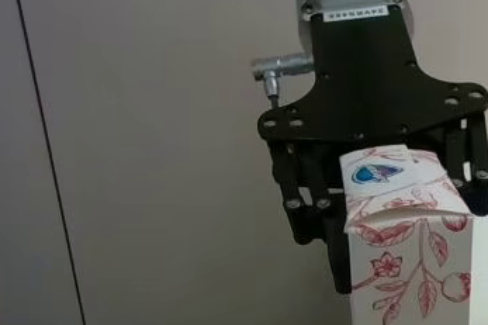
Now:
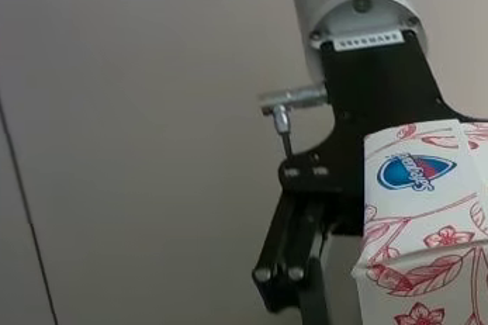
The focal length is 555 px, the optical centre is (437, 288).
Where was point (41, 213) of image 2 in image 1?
[71, 197]
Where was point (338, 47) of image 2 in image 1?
[327, 19]
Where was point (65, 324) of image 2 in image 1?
[88, 307]
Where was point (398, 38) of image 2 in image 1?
[384, 12]
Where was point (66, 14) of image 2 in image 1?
[104, 8]
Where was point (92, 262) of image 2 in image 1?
[116, 247]
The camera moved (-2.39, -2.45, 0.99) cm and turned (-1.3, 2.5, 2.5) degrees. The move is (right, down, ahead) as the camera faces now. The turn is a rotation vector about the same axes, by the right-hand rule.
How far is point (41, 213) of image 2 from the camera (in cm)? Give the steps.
Same point in image 1: (71, 197)
Lens distortion: too large to triangulate
Estimated depth ≈ 90.3 cm
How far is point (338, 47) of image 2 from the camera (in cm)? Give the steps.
Same point in image 1: (327, 19)
Lens distortion: small
Corrected for the turn = (327, 19) rotated by (1.3, -2.5, -2.5) degrees = (288, 6)
Shift in x = 288 - 338 = -50 px
Pixels from centre = 288 - 437 = -149 px
Depth = (focal length * move right - pixels from centre * move ahead) / shift = (555 * (-2.39) - (-149) * 0.99) / (-50) = (-1326.45 - (-147.51)) / (-50) = -1178.94 / (-50) = 23.6 cm
